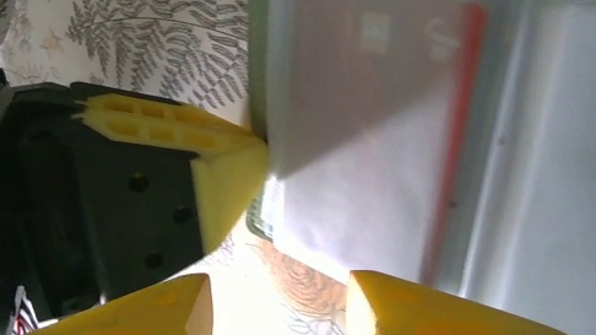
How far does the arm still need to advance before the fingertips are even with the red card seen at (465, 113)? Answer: Looking down the gripper's axis, the fingertips are behind the red card seen at (465, 113) by 3.9cm.
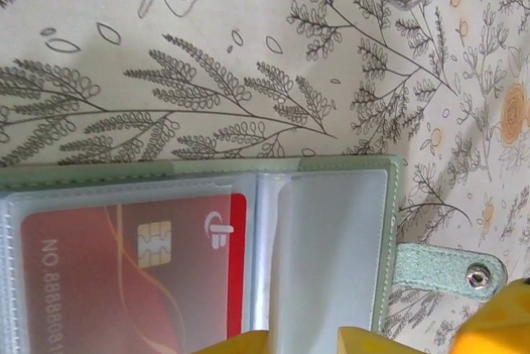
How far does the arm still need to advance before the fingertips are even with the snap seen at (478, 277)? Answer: Looking down the gripper's axis, the fingertips are behind the snap seen at (478, 277) by 7.4cm.
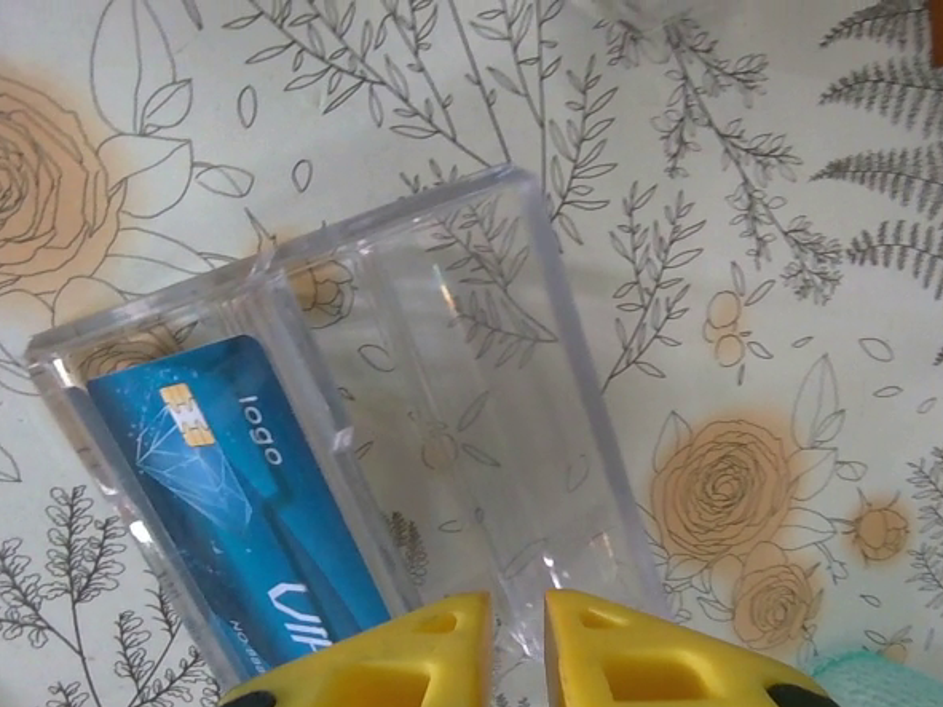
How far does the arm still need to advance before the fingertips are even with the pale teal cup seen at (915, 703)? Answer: Looking down the gripper's axis, the fingertips are behind the pale teal cup seen at (915, 703) by 3.7cm.
